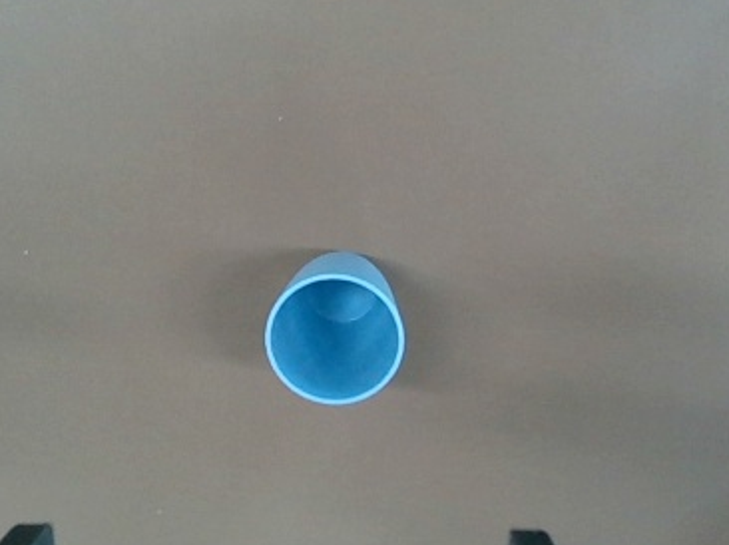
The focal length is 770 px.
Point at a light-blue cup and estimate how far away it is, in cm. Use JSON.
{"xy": [337, 333], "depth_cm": 52.1}
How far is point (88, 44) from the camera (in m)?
0.499
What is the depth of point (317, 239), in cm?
52.7
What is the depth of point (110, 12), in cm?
49.3
